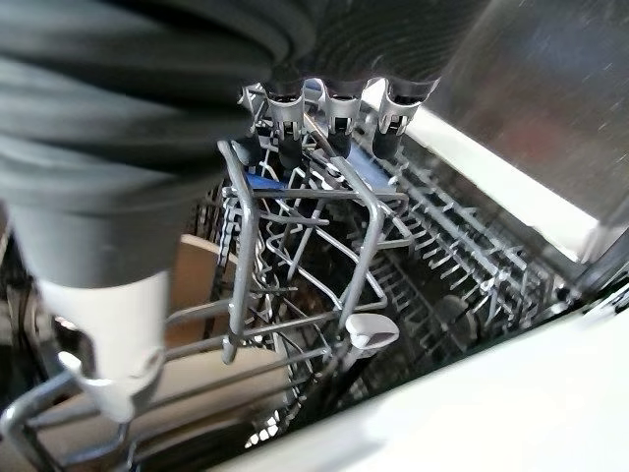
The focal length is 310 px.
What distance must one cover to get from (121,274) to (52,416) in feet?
0.482

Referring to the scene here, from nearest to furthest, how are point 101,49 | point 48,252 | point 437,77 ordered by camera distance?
point 101,49
point 48,252
point 437,77

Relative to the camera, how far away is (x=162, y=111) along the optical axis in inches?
2.13

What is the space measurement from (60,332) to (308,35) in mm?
93

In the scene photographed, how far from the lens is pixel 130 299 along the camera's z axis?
0.077 meters

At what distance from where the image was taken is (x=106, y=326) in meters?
0.079

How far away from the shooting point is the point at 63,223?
0.201ft

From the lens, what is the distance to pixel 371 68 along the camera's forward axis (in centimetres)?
8.3

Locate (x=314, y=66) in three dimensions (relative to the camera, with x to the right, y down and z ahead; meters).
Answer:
(0.004, -0.047, 0.079)

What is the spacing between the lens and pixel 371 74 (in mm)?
86

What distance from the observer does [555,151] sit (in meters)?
0.348

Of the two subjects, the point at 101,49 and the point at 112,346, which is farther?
the point at 112,346

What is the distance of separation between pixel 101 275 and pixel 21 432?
0.134 meters

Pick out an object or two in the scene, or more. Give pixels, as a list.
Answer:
- black wire dishwasher rack (324, 256)

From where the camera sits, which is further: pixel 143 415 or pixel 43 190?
pixel 143 415

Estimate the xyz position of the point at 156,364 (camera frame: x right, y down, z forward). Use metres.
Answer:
(-0.044, 0.035, 0.095)

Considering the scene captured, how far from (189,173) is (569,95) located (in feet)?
1.424

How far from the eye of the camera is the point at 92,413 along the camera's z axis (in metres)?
0.169
